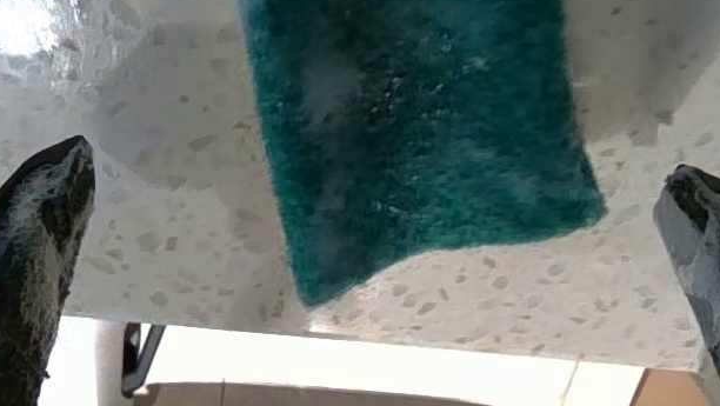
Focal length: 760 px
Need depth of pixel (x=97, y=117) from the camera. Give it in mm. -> 135
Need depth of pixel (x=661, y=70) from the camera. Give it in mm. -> 139
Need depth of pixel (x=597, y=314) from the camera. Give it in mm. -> 165
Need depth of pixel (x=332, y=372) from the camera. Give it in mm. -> 1209
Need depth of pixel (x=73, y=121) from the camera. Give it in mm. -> 135
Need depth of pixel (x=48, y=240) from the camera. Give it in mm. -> 101
